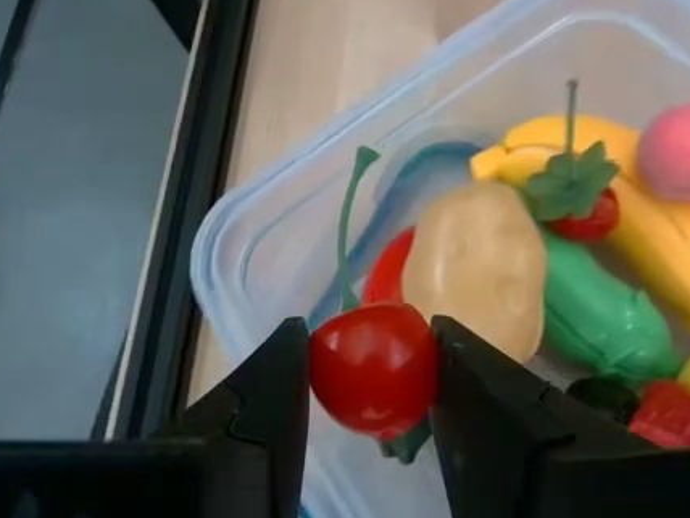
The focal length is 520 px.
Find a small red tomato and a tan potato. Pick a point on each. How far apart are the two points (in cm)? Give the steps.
Small red tomato: at (373, 344), depth ≈ 9.2 cm
Tan potato: at (476, 259), depth ≈ 14.1 cm
Difference across the image ≈ 3.6 cm
Depth difference = 14.1 - 9.2 = 4.9 cm
Distance = √(difference across the image² + depth difference²) = √(3.6² + 4.9²) = 6.1 cm
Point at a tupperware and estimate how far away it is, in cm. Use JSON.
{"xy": [619, 25], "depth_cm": 15.6}
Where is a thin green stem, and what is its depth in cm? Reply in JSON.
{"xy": [366, 157], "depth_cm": 17.1}
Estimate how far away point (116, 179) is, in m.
1.360
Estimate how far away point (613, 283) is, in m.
0.156
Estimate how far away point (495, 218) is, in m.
0.145
